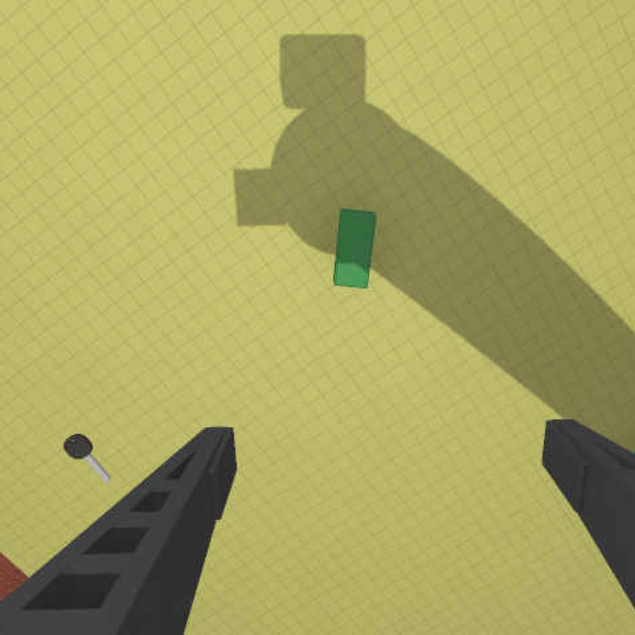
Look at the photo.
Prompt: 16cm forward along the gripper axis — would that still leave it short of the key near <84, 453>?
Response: Yes.

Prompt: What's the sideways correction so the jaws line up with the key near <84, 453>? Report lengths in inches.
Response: From here, 9.5in to the left.

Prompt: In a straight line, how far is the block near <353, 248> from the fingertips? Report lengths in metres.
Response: 0.289m in a straight line.

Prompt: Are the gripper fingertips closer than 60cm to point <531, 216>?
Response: Yes.

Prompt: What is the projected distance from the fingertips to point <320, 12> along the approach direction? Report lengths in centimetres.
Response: It's 31.7cm.

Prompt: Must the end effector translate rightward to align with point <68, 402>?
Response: No.

